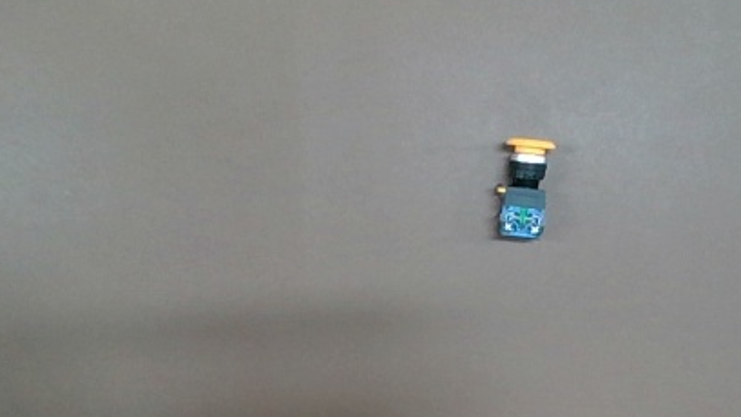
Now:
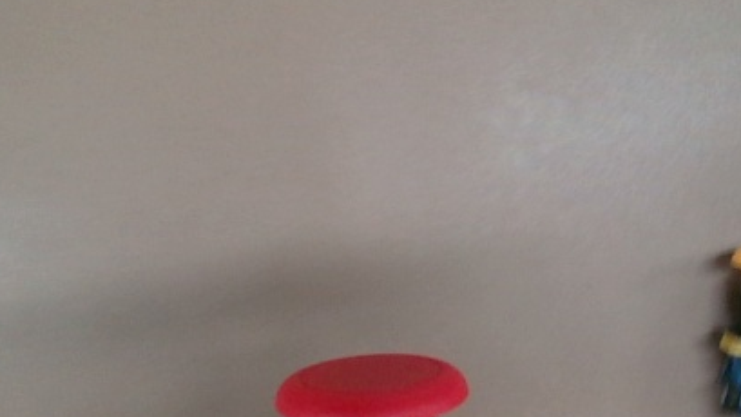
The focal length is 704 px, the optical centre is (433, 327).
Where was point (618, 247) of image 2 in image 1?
[450, 131]
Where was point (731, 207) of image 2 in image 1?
[513, 117]
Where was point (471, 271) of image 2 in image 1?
[368, 133]
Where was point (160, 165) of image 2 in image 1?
[205, 50]
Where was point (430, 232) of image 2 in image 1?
[348, 108]
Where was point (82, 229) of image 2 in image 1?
[157, 79]
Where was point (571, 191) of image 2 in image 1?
[427, 96]
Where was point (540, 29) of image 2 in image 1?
[420, 5]
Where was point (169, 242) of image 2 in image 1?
[204, 93]
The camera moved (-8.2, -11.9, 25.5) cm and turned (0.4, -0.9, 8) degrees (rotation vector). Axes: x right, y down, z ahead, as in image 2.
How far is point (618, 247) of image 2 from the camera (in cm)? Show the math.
Same point in image 1: (450, 131)
Lens distortion: small
With the camera's turn undone = (450, 131) rotated by (-0.4, 0.9, -8) degrees = (434, 135)
Parallax in x = 434 - 618 = -184 px
Pixels from centre = 434 - 433 = 1 px
Depth = (focal length × move right - pixels from centre × move ahead) / parallax = (704 × (-8.2) - 1 × 25.5) / (-184) = (-5772.8 - 25.5) / (-184) = -5798.3 / (-184) = 31.5 cm
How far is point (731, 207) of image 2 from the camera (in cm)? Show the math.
Same point in image 1: (513, 117)
Lens distortion: small
With the camera's turn undone = (513, 117) rotated by (-0.4, 0.9, -8) degrees = (494, 112)
Parallax in x = 494 - 731 = -237 px
Pixels from centre = 494 - 433 = 61 px
Depth = (focal length × move right - pixels from centre × move ahead) / parallax = (704 × (-8.2) - 61 × 25.5) / (-237) = (-5772.8 - 1555.5) / (-237) = -7328.3 / (-237) = 30.9 cm
